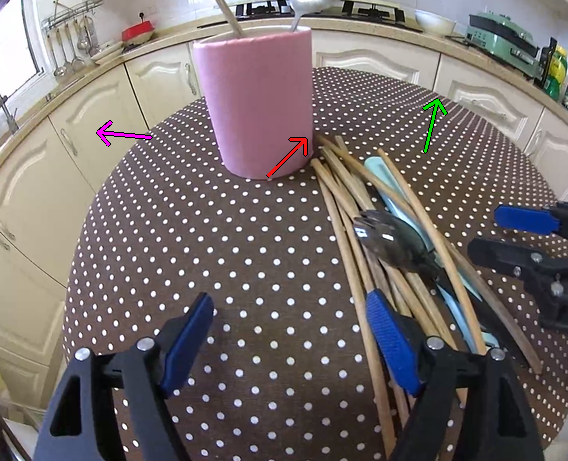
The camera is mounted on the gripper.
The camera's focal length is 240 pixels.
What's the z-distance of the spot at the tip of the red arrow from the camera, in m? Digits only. 0.176
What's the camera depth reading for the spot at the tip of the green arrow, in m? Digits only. 0.285
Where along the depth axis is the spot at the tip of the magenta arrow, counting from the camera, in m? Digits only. 0.751
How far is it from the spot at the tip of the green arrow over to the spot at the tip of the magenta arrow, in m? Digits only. 1.168
